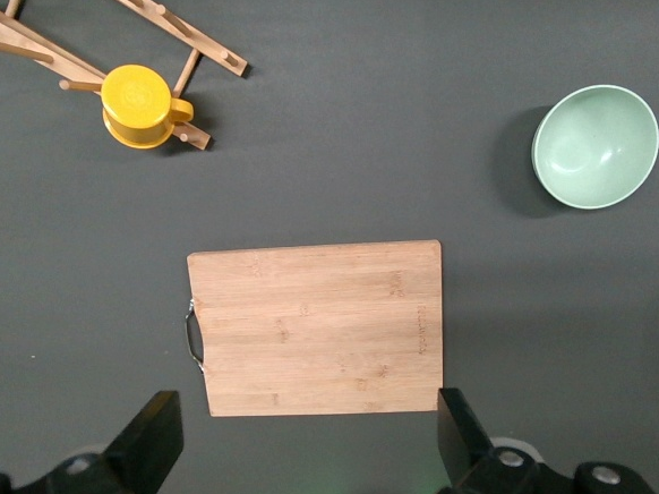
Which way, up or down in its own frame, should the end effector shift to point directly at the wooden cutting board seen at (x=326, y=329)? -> down
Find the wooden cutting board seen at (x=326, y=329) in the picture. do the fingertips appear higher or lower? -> lower
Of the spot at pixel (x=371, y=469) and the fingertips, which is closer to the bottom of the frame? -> the spot at pixel (x=371, y=469)
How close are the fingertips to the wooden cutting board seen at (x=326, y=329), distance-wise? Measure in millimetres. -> 431 mm
